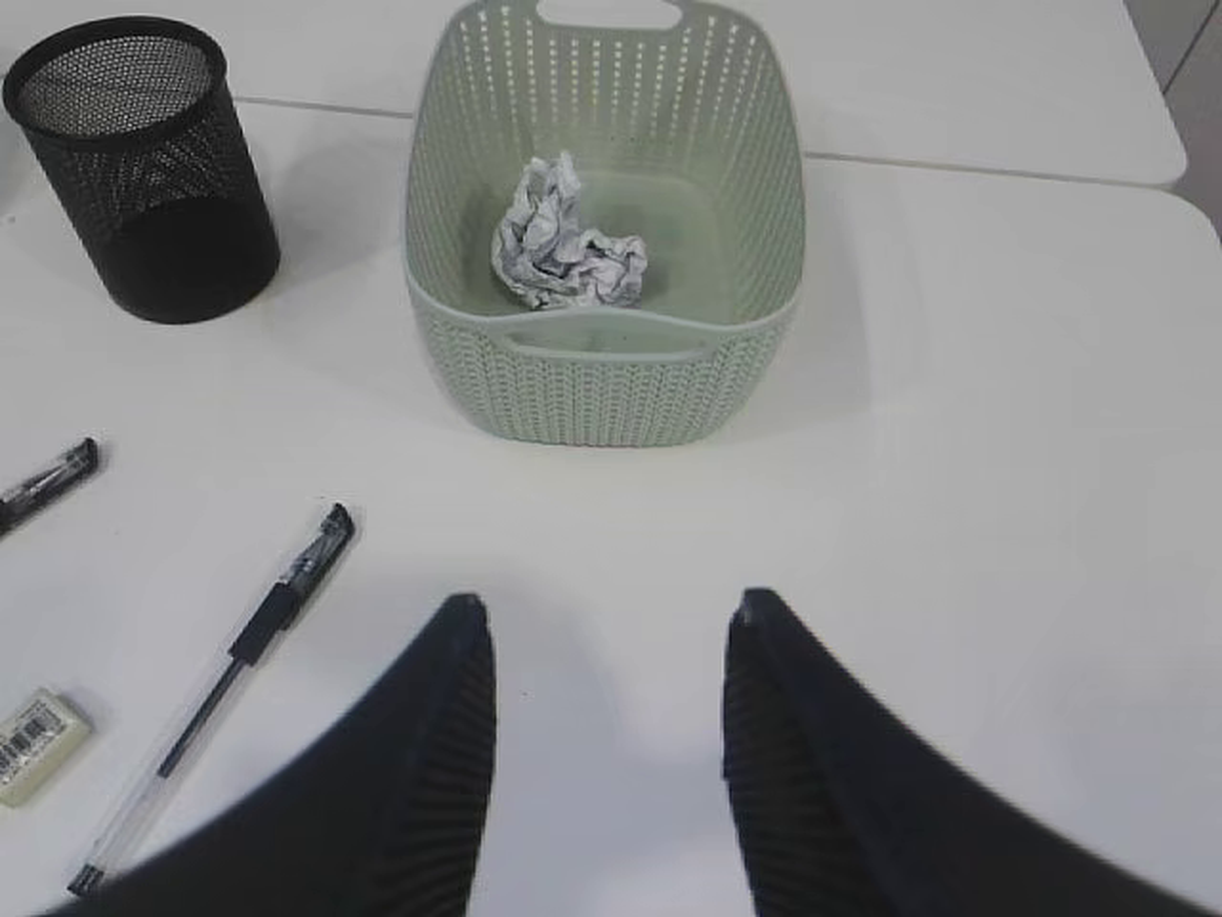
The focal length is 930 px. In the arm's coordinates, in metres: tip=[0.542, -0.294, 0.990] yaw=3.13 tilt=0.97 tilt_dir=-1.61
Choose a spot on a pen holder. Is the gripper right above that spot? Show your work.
Pen holder: at (144, 172)
Where the gripper would land: (571, 842)
Gap right in the image ~ -0.167 m
Gap up in the image ~ 0.233 m
Image right, in the arm's axes = (cos(yaw), sin(yaw)) = (cos(3.13), sin(3.13)) = (-1.000, 0.012)
Image up, in the arm's axes = (-sin(yaw), cos(yaw)) = (-0.012, -1.000)
Move = gap right * image right + gap up * image up = -0.167 * (-1.000, 0.012) + 0.233 * (-0.012, -1.000) = (0.164, -0.235) m
Target = tip + move = (0.542, -0.294) + (0.164, -0.235) = (0.706, -0.529) m
Distance to move = sqrt(0.164**2 + (-0.235)**2) = 0.287 m
Lined up (within 0.02 m)? 0.287 >= 0.02, so no
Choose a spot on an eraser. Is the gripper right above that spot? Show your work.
Eraser: at (39, 742)
Where the gripper would land: (571, 842)
Gap right in the image ~ -0.173 m
Gap up in the image ~ 0.032 m
Image right, in the arm's axes = (cos(yaw), sin(yaw)) = (cos(3.13), sin(3.13)) = (-1.000, 0.012)
Image up, in the arm's axes = (-sin(yaw), cos(yaw)) = (-0.012, -1.000)
Move = gap right * image right + gap up * image up = -0.173 * (-1.000, 0.012) + 0.032 * (-0.012, -1.000) = (0.173, -0.034) m
Target = tip + move = (0.542, -0.294) + (0.173, -0.034) = (0.715, -0.328) m
Distance to move = sqrt(0.173**2 + (-0.034)**2) = 0.176 m
Lined up (within 0.02 m)? 0.176 >= 0.02, so no
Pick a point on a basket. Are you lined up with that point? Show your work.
Basket: at (602, 365)
Where the gripper would land: (571, 842)
Gap right in the image ~ 0.009 m
Gap up in the image ~ 0.147 m
Image right, in the arm's axes = (cos(yaw), sin(yaw)) = (cos(3.13), sin(3.13)) = (-1.000, 0.012)
Image up, in the arm's axes = (-sin(yaw), cos(yaw)) = (-0.012, -1.000)
Move = gap right * image right + gap up * image up = 0.009 * (-1.000, 0.012) + 0.147 * (-0.012, -1.000) = (-0.011, -0.147) m
Target = tip + move = (0.542, -0.294) + (-0.011, -0.147) = (0.531, -0.441) m
Distance to move = sqrt((-0.011)**2 + (-0.147)**2) = 0.147 m
Lined up (within 0.02 m)? 0.147 >= 0.02, so no
